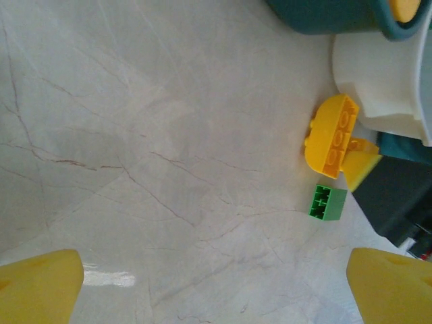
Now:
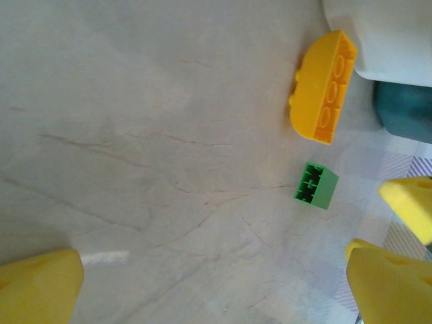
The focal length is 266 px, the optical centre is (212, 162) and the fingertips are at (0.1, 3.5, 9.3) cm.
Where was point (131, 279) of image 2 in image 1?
[182, 263]
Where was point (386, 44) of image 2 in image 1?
[380, 105]
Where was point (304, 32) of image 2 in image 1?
[318, 92]
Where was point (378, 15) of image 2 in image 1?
[373, 85]
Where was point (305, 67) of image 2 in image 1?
[318, 118]
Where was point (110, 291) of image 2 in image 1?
[168, 268]
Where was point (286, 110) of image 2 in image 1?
[301, 149]
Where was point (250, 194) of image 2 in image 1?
[270, 213]
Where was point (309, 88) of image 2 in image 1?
[320, 134]
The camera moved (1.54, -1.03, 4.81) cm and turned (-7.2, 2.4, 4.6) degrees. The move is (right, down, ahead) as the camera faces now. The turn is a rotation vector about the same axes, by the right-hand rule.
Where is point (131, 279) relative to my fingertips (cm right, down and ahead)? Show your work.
In image 1: (182, 263)
Lens distortion: small
Without the rotation = (182, 263) rotated by (7.2, -2.4, -4.6) degrees = (179, 229)
Disparity in y = 229 − 279 = -50 px
Pixels from centre = 229 − 162 = 67 px
Depth = (focal length × move down − pixels from centre × move ahead) / disparity = (266 × (-1.03) − 67 × 4.81) / (-50) = (-273.98 − 322.27) / (-50) = -596.25 / (-50) = 11.9 cm
Right of the camera = (x − centre x) × depth / focal length = (131 − 212) × 11.9 / 266 = -3.6 cm
Down from the camera = (y − centre y) × depth / focal length = (279 − 162) × 11.9 / 266 = 5.2 cm
Offset = (right, down, depth) − fingertips = (-3.6, 5.2, 11.9) − (0.1, 3.5, 9.3) = (-3.7, 1.7, 2.6) cm
Between the fingers? no
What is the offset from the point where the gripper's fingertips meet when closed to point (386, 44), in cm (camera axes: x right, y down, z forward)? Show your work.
In image 1: (380, 105)
Lens distortion: small, but there's too little parallax to triangulate reliably
Estimated depth ≈ 15.9 cm
Right of the camera ≈ 10.6 cm
Down from the camera ≈ -7.2 cm
Offset = (right, down, depth) − fingertips = (10.6, -7.2, 15.9) − (0.1, 3.5, 9.3) = (10.5, -10.7, 6.6) cm
Between the fingers? no
